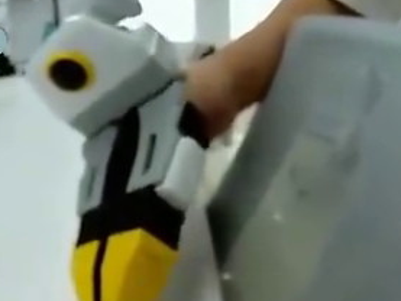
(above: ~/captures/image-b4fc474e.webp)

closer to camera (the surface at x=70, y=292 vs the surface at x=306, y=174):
surface at x=70, y=292
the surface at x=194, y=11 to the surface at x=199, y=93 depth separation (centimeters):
441.8
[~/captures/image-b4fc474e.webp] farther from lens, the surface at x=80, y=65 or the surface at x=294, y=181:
surface at x=294, y=181
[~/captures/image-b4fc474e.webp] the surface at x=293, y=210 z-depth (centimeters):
20.6
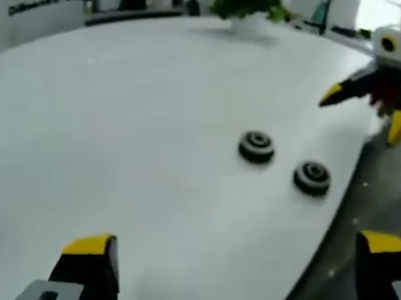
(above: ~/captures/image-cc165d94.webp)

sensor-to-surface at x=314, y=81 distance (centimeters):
50.5
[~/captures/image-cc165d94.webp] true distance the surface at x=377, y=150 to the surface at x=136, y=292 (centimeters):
37.5
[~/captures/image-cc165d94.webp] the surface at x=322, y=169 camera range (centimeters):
22.2
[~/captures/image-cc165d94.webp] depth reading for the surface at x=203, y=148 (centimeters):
26.9
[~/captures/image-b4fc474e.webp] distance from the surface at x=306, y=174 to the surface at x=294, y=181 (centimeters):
1.2
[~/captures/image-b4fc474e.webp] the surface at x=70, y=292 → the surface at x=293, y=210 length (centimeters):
15.9
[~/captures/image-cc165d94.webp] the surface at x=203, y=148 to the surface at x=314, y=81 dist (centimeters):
41.3
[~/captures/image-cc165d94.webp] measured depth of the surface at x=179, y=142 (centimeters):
27.4
